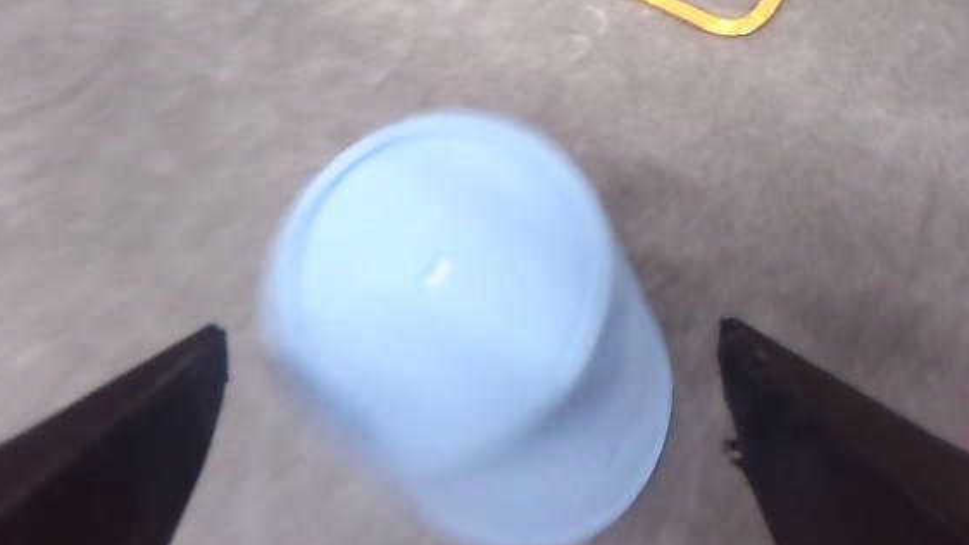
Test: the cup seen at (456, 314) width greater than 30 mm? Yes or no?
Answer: Yes
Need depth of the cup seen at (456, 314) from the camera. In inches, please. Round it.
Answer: 5 in, roughly.
